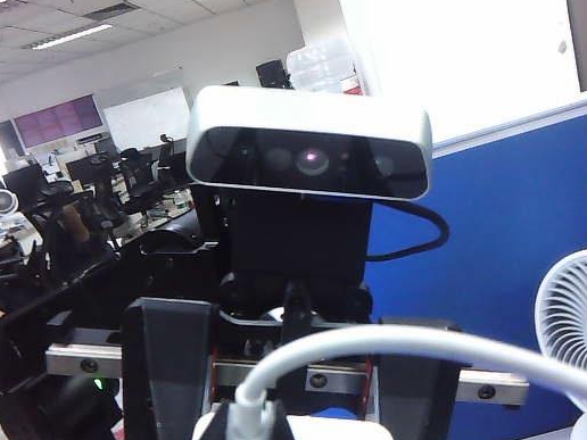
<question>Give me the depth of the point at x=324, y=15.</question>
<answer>around 6.61 m</answer>
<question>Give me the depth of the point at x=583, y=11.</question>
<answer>around 1.40 m</answer>
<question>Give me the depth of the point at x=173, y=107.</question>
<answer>around 6.60 m</answer>
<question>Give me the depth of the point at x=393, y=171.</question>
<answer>around 0.14 m</answer>
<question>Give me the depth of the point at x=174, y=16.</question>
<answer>around 6.51 m</answer>
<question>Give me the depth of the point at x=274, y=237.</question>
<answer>around 0.18 m</answer>
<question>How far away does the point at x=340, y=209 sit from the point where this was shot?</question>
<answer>around 0.18 m</answer>
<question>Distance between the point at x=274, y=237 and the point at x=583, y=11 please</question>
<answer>around 1.56 m</answer>
